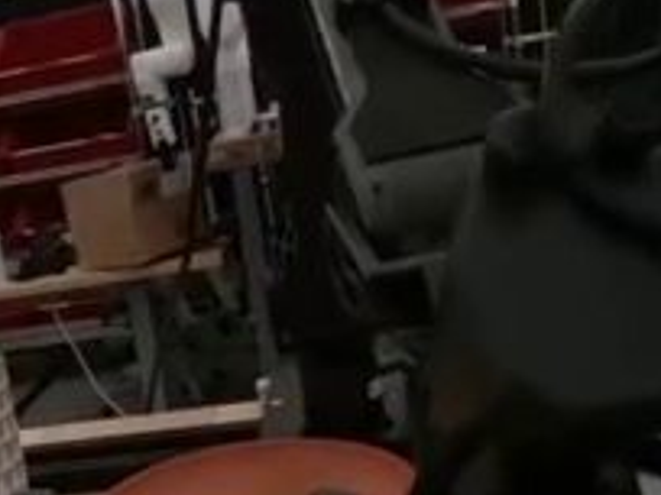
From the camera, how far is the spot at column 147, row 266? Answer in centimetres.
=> About 323.0cm from the camera.
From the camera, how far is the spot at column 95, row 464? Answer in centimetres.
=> About 80.6cm from the camera.
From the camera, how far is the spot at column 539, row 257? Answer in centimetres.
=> About 24.8cm from the camera.
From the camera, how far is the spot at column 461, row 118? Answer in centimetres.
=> About 37.3cm from the camera.
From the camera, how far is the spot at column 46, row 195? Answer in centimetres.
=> About 376.7cm from the camera.
